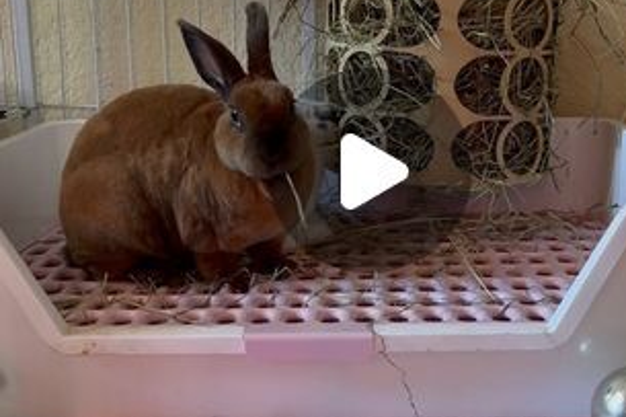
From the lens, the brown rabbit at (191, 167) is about 112.1 centimetres away.
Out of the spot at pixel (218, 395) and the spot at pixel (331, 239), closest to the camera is the spot at pixel (218, 395).
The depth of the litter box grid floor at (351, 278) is 116.4 centimetres.
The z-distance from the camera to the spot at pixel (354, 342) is 99.7 centimetres.
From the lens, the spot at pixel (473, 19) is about 119.7 centimetres away.
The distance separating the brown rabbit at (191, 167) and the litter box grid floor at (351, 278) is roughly 18.9 centimetres.
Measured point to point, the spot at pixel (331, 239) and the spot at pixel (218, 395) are 25.1 centimetres apart.
